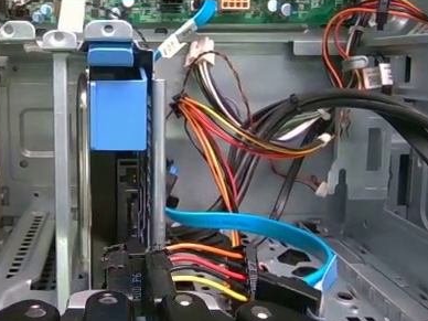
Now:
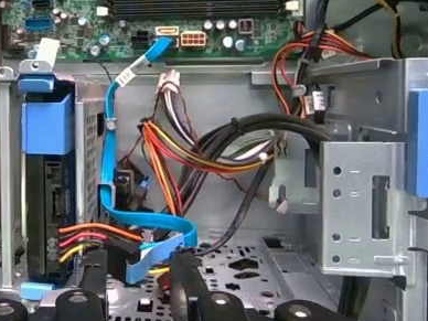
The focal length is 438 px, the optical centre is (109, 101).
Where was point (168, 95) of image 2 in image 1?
[204, 67]
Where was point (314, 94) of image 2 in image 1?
[382, 66]
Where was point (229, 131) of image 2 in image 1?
[287, 109]
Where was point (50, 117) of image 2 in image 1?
[127, 100]
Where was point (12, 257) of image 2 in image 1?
[72, 280]
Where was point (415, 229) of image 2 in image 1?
out of view
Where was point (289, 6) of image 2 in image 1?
out of view
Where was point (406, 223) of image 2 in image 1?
out of view
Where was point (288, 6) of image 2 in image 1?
out of view
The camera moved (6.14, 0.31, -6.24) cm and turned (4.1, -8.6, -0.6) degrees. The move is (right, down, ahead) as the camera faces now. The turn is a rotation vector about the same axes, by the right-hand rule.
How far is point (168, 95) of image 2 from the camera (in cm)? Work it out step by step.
Same point in image 1: (204, 67)
Lens distortion: small
With the camera's turn undone = (204, 67) rotated by (-4.1, 8.6, 0.6) degrees = (276, 99)
Parallax in x = 276 − 168 = 108 px
Pixels from centre = 276 − 109 = 167 px
Depth = (focal length × move right − pixels from centre × move ahead) ÷ parallax = (438 × 6.14 − 167 × (-6.24)) ÷ 108 = (2689.32 − (-1042.08)) ÷ 108 = 3731.4 ÷ 108 = 34.6 cm
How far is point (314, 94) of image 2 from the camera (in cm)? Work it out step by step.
Same point in image 1: (382, 66)
Lens distortion: small
With the camera's turn undone = (382, 66) rotated by (-4.1, 8.6, 0.6) degrees = (483, 99)
Parallax in x = 483 − 314 = 169 px
Pixels from centre = 483 − 109 = 374 px
Depth = (focal length × move right − pixels from centre × move ahead) ÷ parallax = (438 × 6.14 − 374 × (-6.24)) ÷ 169 = (2689.32 − (-2333.76)) ÷ 169 = 5023.08 ÷ 169 = 29.7 cm
